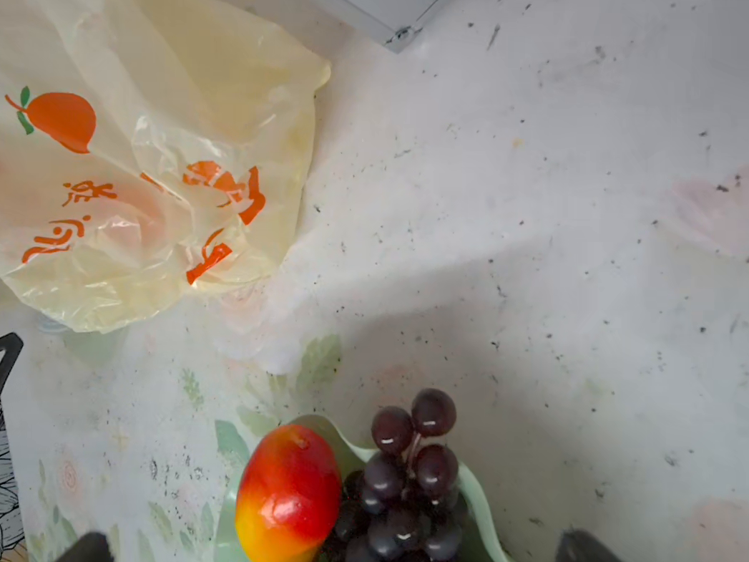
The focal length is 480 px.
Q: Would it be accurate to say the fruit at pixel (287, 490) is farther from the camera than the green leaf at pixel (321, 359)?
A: no
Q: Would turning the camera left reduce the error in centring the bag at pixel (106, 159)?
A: yes
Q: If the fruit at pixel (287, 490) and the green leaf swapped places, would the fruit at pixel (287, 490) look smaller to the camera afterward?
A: yes
